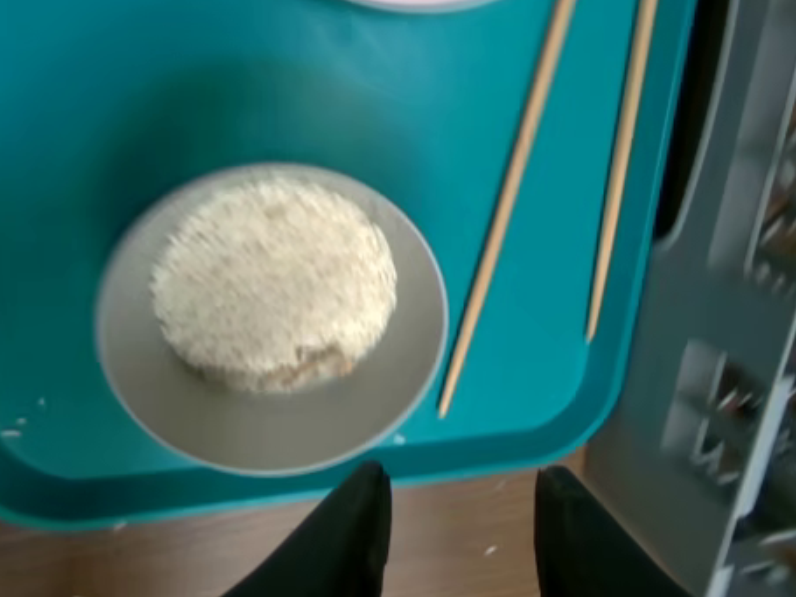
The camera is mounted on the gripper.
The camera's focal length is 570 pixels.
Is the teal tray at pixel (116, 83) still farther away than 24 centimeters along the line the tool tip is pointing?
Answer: no
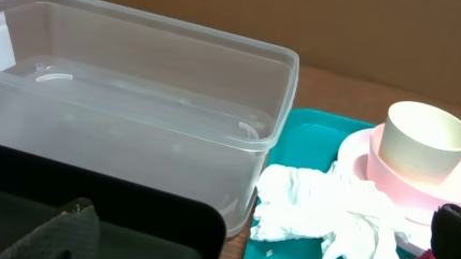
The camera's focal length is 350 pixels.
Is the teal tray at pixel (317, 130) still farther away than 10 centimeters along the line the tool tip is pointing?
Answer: yes
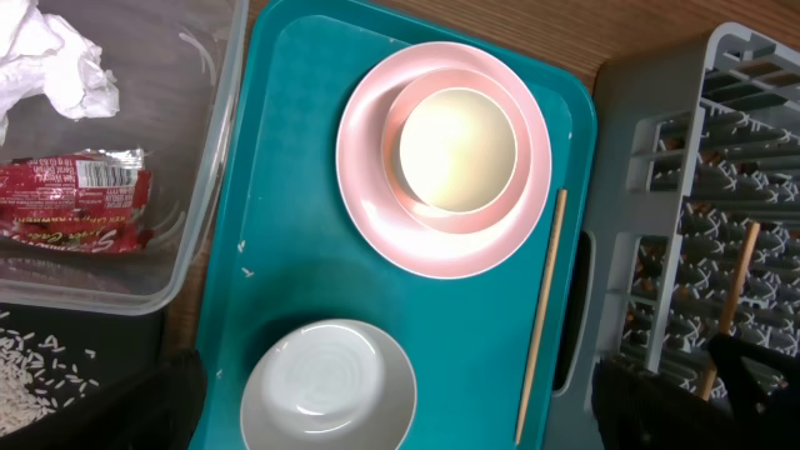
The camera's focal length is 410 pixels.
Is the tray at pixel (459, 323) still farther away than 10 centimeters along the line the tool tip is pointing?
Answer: yes
